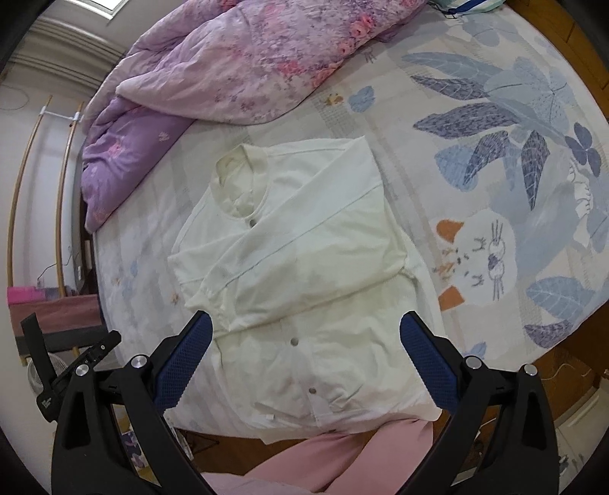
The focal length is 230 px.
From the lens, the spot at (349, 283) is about 15.4 inches away.
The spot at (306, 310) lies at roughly 16.6 inches from the camera.
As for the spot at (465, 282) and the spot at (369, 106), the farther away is the spot at (369, 106).
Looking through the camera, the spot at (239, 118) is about 19.0 inches away.
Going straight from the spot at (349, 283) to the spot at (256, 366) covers 10.9 inches.
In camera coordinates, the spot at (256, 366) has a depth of 18.1 inches.
